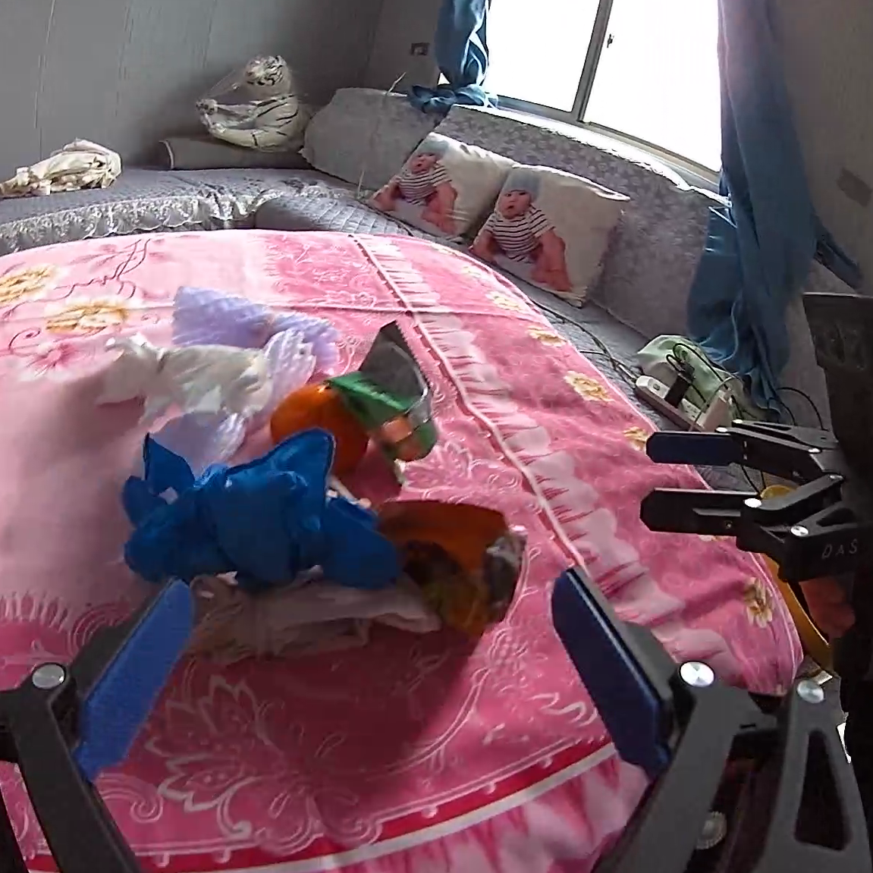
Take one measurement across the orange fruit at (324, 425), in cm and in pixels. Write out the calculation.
True size ≈ 5.5 cm
Edges: (281, 402), (366, 448)
Size in pixels = √((366 - 281)² + (448 - 402)²) = 97 px
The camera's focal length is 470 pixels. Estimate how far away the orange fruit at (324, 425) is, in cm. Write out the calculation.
Depth = focal length × true size / size in pixels = 470 × 5.5 / 97 = 26.6 cm
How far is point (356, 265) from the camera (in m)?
0.526
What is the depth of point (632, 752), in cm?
6.2
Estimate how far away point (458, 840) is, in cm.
12.1
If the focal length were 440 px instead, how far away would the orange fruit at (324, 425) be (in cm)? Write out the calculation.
Depth = focal length × true size / size in pixels = 440 × 5.5 / 97 = 24.9 cm
